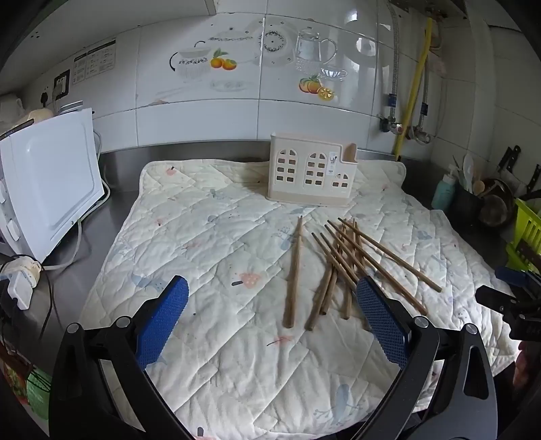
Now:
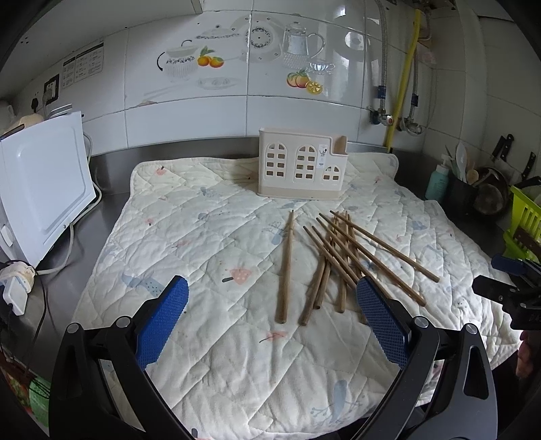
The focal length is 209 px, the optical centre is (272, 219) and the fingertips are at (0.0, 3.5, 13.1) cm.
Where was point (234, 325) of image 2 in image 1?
[242, 328]
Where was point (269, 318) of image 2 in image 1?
[277, 323]
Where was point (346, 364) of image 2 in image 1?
[348, 369]
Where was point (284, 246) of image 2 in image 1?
[292, 252]
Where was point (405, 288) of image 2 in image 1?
[409, 297]
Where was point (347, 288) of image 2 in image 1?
[352, 296]
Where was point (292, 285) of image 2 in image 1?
[300, 291]
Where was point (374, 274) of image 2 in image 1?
[379, 282]
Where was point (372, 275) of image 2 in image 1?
[375, 281]
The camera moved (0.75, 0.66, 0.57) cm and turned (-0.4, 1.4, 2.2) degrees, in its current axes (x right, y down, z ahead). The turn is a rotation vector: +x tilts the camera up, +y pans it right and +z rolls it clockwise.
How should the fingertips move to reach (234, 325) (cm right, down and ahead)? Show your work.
Same point in image 1: (242, 328)
Lens distortion: too large to triangulate
Depth ~ 19.1 cm
Right of the camera ~ -4.0 cm
Down from the camera ~ 10.9 cm
Offset = (right, down, depth) - fingertips = (-4.0, 10.9, 19.1) - (0.0, 3.5, 13.1) = (-4.0, 7.4, 6.0) cm
Would the fingertips close on that exact spot? no
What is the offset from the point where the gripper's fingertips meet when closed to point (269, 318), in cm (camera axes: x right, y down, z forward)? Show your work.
Same point in image 1: (277, 323)
Lens distortion: small
With the camera's turn undone = (277, 323) rotated by (0.4, -1.4, -2.2) degrees = (276, 321)
Parallax in x = 276 - 269 = 7 px, too small to triangulate
Depth ~ 20.2 cm
Right of the camera ~ -0.4 cm
Down from the camera ~ 10.5 cm
Offset = (right, down, depth) - fingertips = (-0.4, 10.5, 20.2) - (0.0, 3.5, 13.1) = (-0.4, 7.0, 7.1) cm
Would the fingertips close on that exact spot? no
